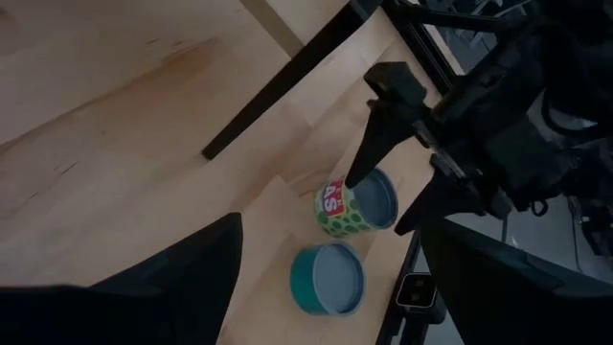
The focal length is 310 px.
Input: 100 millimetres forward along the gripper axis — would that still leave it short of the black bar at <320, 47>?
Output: no
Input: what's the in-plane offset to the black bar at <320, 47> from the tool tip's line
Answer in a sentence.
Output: Move the gripper 5 millimetres to the left and 62 millimetres up.
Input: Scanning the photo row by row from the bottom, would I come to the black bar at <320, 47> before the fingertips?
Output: No.
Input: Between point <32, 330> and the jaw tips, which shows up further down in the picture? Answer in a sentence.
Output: In the picture, point <32, 330> appears further down.
